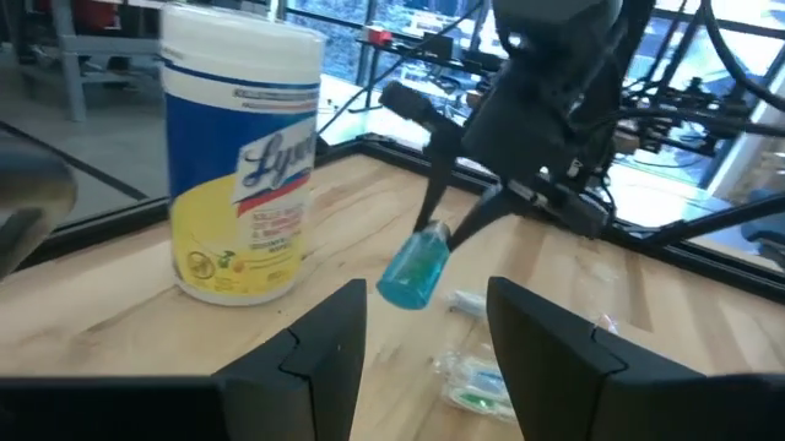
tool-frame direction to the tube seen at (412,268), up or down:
down
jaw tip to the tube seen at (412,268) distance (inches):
6.3
